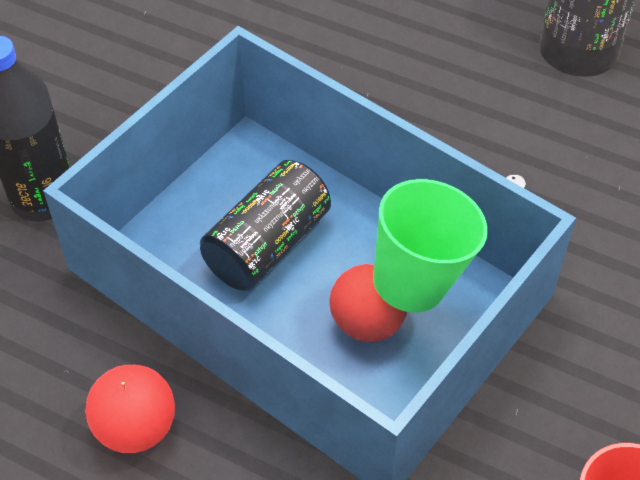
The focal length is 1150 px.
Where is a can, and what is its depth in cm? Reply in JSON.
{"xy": [265, 225], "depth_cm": 104.3}
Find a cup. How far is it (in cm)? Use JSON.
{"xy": [428, 234], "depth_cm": 100.2}
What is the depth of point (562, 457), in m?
0.979
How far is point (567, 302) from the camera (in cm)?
107.1
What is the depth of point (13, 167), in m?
1.062
